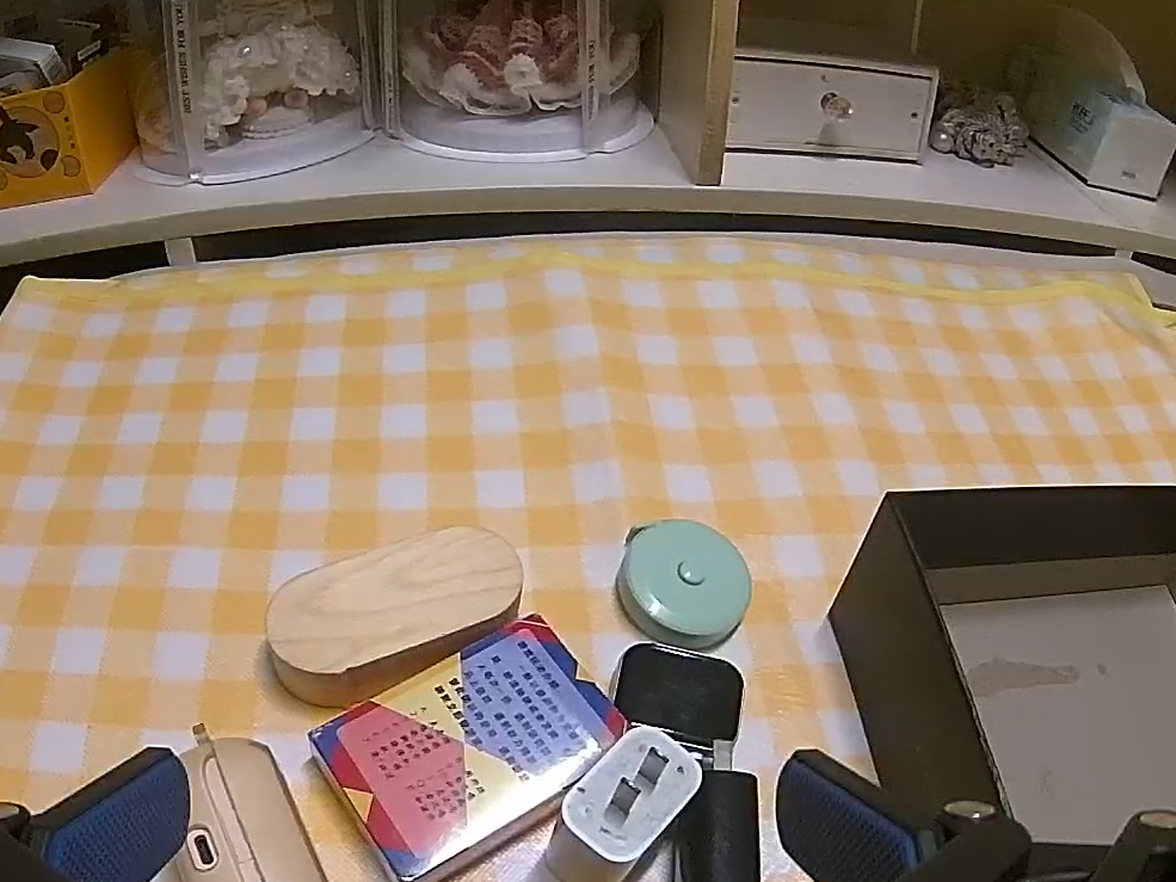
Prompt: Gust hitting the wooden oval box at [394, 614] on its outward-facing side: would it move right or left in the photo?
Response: right

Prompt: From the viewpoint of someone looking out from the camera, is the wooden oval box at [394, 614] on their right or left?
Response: left

